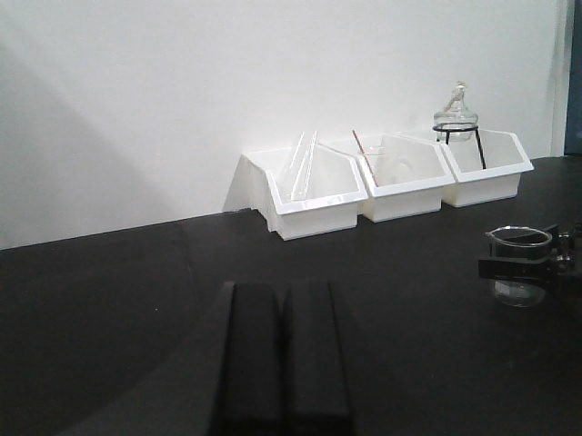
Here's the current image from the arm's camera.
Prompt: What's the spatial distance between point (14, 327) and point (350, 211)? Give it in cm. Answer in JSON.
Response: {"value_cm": 48.5}

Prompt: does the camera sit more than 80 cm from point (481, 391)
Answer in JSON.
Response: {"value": false}

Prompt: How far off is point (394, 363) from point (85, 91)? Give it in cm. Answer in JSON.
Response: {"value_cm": 65.3}

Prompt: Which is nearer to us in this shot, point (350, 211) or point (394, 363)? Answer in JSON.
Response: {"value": "point (394, 363)"}

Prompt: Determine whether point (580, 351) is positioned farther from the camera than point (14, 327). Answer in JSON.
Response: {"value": false}

